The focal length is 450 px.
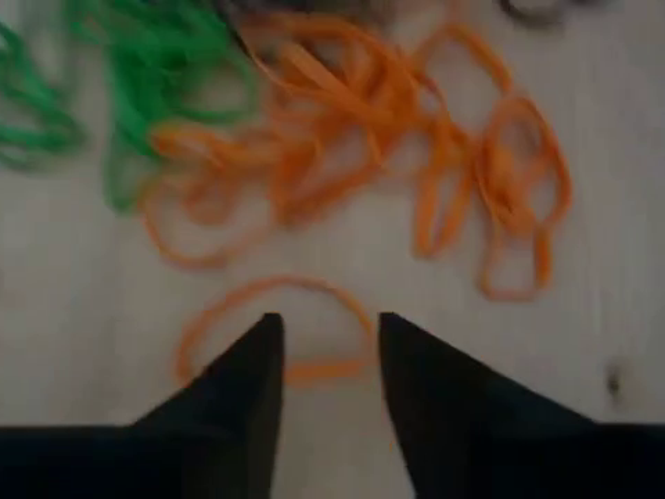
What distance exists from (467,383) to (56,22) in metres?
0.216

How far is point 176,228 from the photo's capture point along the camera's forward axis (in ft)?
0.547

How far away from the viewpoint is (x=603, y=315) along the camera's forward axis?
0.527ft

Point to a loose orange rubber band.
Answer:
[323,370]

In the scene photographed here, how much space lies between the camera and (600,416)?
0.154 meters

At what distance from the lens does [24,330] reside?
0.158m

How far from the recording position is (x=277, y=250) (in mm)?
164

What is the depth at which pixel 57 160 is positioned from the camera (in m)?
0.173

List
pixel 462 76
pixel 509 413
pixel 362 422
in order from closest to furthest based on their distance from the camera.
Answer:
pixel 509 413, pixel 362 422, pixel 462 76

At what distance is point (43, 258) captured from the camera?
0.164 metres

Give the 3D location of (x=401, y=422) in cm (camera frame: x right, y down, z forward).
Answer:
(1.4, 3.6, 9.5)

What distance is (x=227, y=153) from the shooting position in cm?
16.7

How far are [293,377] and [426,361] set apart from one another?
83 millimetres

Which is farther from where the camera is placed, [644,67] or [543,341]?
[644,67]

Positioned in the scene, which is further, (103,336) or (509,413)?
(103,336)

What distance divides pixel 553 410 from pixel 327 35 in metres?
0.160

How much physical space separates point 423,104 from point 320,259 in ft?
0.236

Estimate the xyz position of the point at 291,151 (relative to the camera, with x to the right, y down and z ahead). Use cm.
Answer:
(-1.5, -3.6, 16.4)
